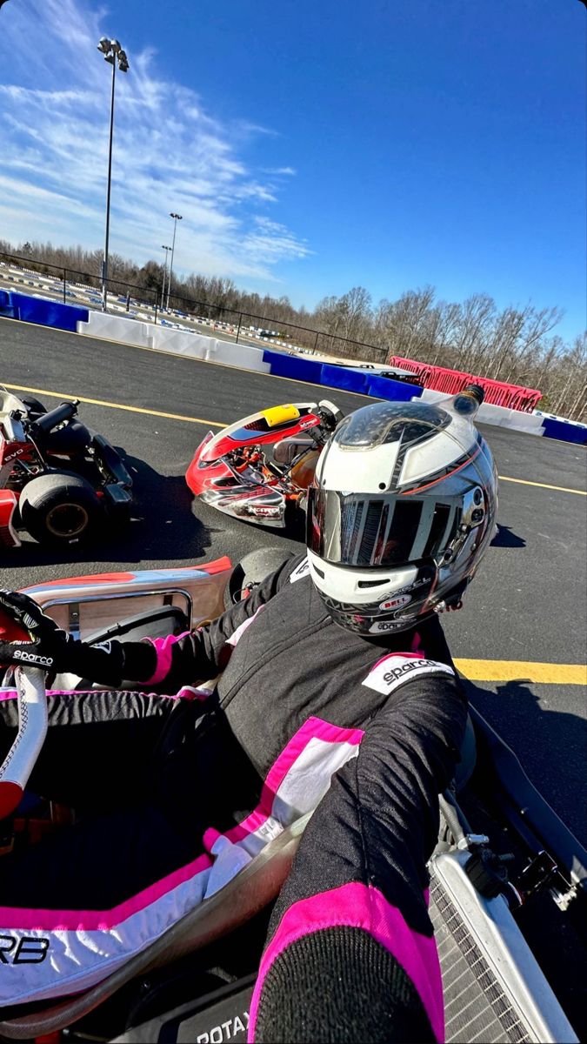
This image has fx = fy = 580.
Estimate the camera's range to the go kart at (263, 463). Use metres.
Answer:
5.02
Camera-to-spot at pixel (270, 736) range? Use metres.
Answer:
1.92
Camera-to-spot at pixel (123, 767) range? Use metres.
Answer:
2.07
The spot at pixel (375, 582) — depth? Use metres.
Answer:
1.97
